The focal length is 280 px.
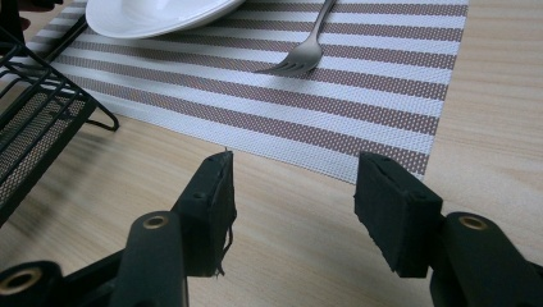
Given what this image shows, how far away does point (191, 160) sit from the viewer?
6.79 inches

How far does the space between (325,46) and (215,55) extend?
0.284ft

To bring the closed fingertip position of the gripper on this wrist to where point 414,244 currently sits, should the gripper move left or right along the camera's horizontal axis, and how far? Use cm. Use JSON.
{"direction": "right", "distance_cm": 2.8}

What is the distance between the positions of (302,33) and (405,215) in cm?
17.0

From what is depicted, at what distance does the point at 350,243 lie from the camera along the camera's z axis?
123 millimetres

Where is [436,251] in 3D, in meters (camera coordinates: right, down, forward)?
(0.041, 0.024, 0.068)

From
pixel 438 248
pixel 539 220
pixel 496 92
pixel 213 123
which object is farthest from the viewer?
pixel 213 123

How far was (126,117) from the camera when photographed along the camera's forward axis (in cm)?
21.3

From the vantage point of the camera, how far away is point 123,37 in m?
0.20

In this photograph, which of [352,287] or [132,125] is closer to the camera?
[352,287]

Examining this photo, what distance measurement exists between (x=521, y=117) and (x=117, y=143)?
0.24 meters

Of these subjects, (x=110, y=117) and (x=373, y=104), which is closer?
(x=373, y=104)

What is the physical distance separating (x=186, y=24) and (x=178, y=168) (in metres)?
0.10

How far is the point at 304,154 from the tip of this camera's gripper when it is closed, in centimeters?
4.1

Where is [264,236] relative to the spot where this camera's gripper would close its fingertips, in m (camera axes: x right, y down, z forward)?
(-0.012, 0.034, 0.023)

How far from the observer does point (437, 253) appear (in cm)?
6.8

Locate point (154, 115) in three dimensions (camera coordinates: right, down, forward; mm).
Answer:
(-86, -27, 204)

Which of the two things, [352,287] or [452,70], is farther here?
[452,70]

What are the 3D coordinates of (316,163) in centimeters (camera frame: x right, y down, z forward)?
(2.4, 0.5, 14.7)

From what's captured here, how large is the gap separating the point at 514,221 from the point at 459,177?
0.99 inches

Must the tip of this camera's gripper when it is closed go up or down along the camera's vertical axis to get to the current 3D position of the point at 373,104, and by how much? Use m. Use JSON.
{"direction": "up", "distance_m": 0.034}

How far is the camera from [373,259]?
0.385 ft

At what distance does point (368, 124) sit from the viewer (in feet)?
0.49

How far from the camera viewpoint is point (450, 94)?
146mm

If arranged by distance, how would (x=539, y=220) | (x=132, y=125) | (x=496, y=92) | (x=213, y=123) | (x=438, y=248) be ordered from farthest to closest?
1. (x=132, y=125)
2. (x=213, y=123)
3. (x=496, y=92)
4. (x=539, y=220)
5. (x=438, y=248)

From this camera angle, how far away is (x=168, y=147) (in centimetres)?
18.4

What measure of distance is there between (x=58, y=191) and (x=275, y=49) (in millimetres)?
184
